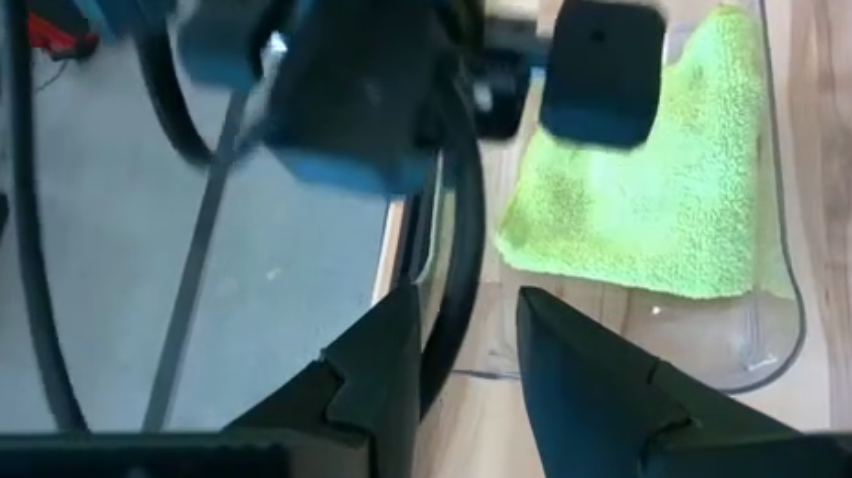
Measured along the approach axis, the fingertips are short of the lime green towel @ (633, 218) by 0.22 meters.
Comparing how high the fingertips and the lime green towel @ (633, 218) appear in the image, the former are lower.
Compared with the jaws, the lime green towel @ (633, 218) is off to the right.
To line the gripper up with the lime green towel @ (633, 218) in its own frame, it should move 0.11 meters to the right and 0.07 meters down.
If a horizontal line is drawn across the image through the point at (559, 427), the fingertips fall above it.
